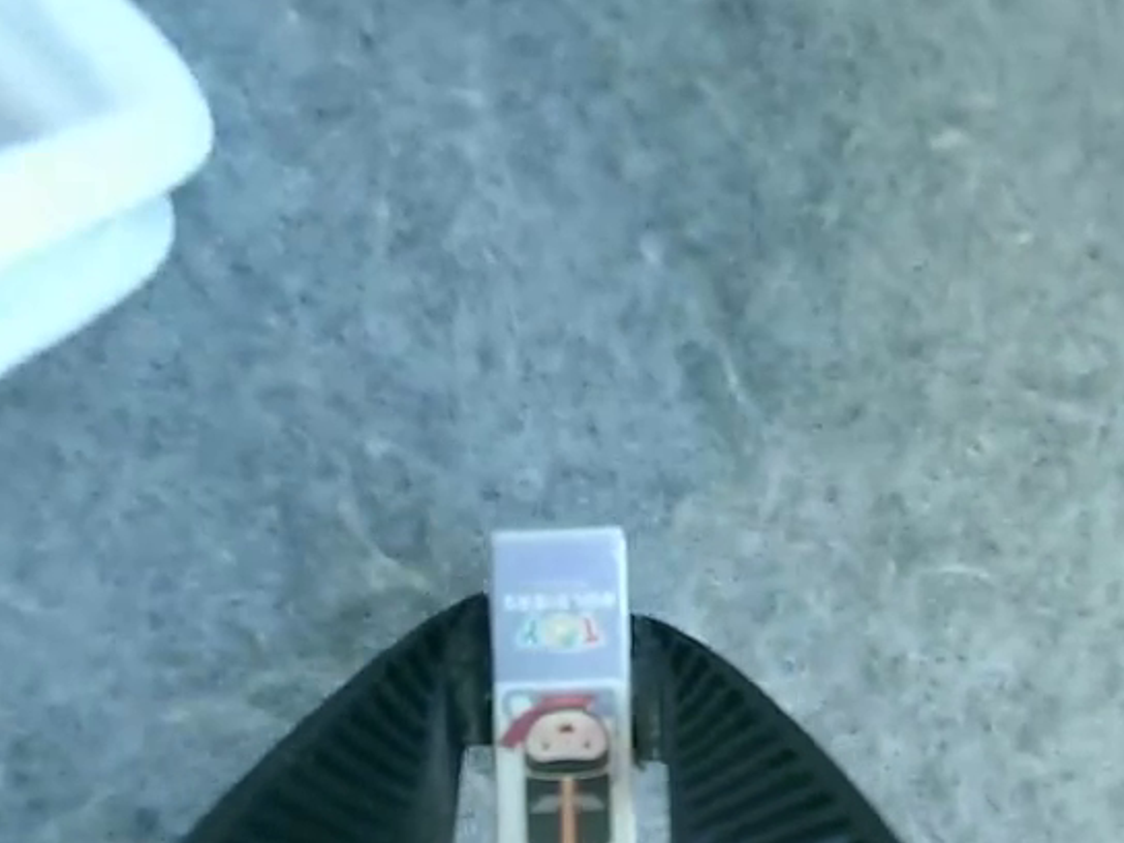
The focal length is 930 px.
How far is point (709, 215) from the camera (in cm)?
13.6
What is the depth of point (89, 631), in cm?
13.1
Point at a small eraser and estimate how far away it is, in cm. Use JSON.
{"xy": [563, 631], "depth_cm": 11.0}
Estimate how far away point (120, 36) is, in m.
0.11
